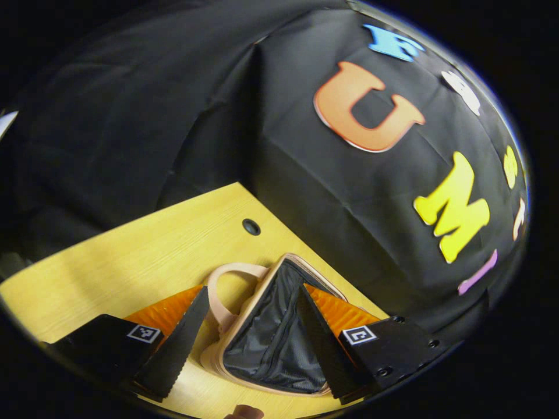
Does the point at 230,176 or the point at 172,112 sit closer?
the point at 172,112

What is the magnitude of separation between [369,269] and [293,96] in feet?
2.130

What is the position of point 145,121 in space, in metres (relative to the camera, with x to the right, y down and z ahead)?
(-0.356, -0.279, 0.348)

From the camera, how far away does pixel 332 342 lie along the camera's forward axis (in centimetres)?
6.4

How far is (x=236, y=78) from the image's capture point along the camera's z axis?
406mm

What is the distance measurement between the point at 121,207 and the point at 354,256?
83.5cm

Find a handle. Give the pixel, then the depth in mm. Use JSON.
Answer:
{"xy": [232, 286], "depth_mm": 259}

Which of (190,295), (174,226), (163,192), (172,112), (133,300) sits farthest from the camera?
(163,192)

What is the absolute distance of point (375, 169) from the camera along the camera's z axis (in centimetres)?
45.2

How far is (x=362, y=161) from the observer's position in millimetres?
457

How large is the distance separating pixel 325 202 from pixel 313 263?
19.7 cm

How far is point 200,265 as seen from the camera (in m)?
0.252

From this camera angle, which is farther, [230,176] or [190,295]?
[230,176]

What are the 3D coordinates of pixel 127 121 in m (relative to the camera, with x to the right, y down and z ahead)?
(-0.390, -0.272, 0.307)

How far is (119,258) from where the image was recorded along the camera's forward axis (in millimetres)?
162

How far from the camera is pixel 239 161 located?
0.539 metres

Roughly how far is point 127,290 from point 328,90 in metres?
0.659

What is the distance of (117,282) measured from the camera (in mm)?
139
